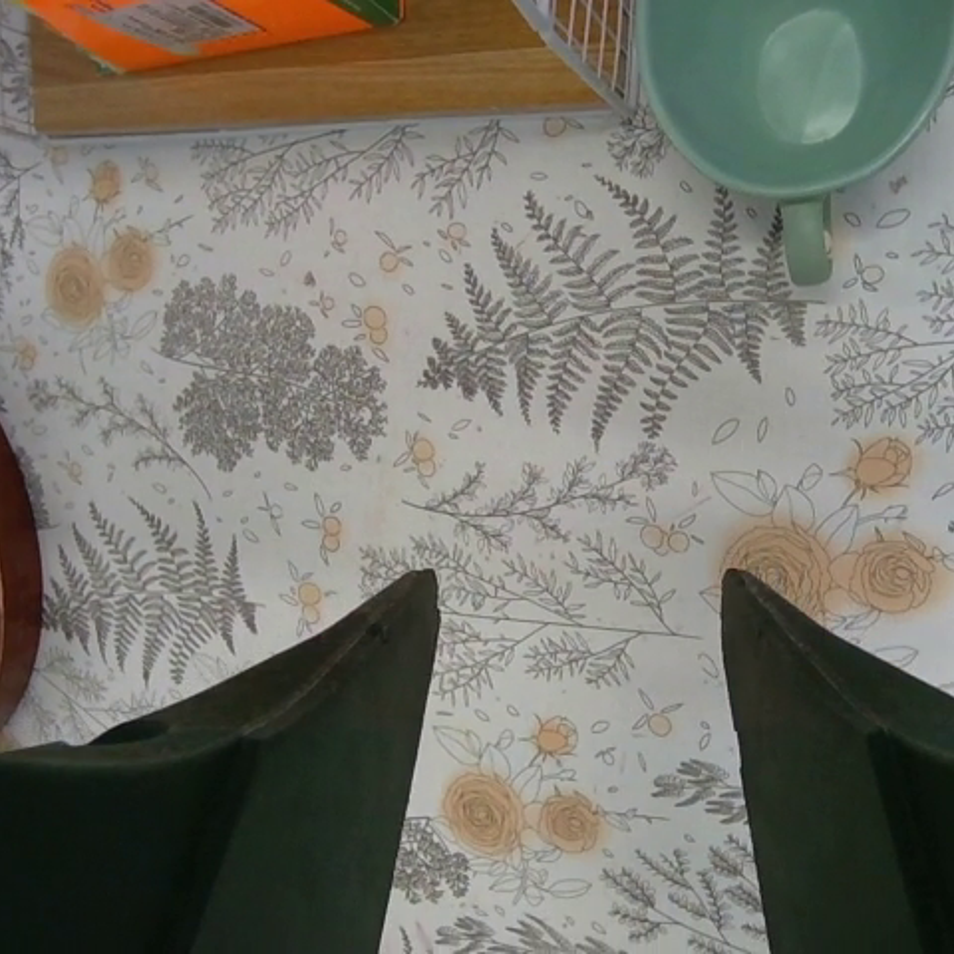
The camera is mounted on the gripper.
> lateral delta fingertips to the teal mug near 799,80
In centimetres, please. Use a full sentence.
The left/right gap between the gripper fingers and the teal mug near 799,80 measures 7.3cm right.
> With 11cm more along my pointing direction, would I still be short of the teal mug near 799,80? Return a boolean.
True
